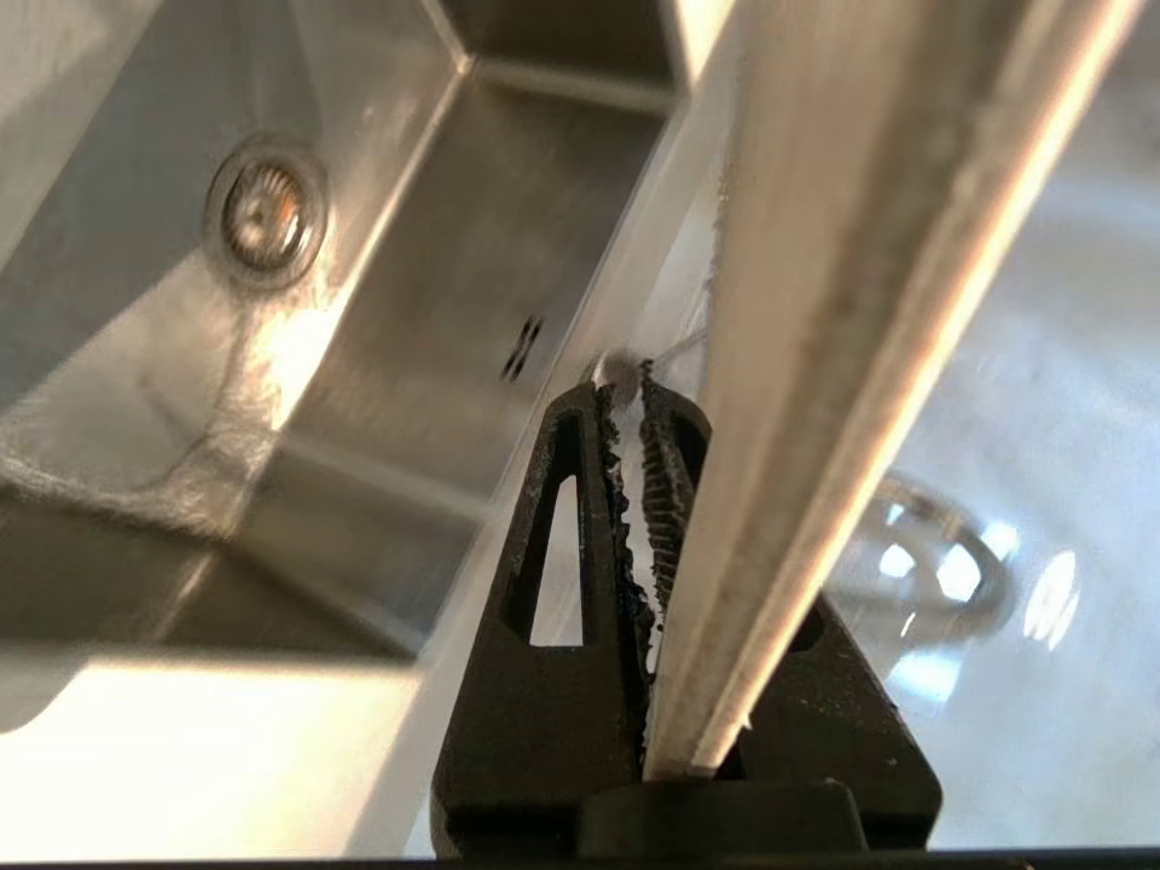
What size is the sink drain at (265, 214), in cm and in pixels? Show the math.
Physical span ≈ 10.8 cm
Edge pixels: (248, 285), (284, 140)
Span in the image = √((284 - 248)² + (285 - 140)²) = 149 px
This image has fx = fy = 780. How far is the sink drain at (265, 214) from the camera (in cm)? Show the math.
Distance = focal length · physical span / span in the image = 780 · 10.8 / 149 = 56.5 cm
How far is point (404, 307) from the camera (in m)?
0.651
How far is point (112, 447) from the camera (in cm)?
51.7
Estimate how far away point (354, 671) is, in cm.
47.4
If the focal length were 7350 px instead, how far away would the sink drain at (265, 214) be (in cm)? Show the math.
Distance = focal length · physical span / span in the image = 7350 · 10.8 / 149 = 532.8 cm
